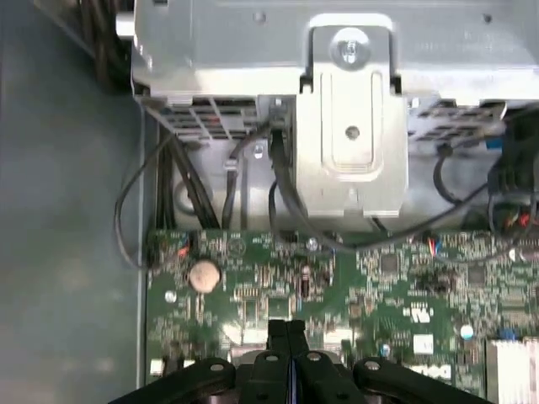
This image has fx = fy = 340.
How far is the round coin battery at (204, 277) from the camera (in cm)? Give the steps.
Actual size: about 2.1 cm
Edges: (204, 260), (204, 293)
Size in pixels = 293 - 260 = 33 px
Depth = focal length * actual size / size in pixels = 340 * 2.1 / 33 = 21.6 cm
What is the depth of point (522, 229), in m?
0.215
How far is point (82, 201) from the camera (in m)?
0.150
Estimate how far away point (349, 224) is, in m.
0.234
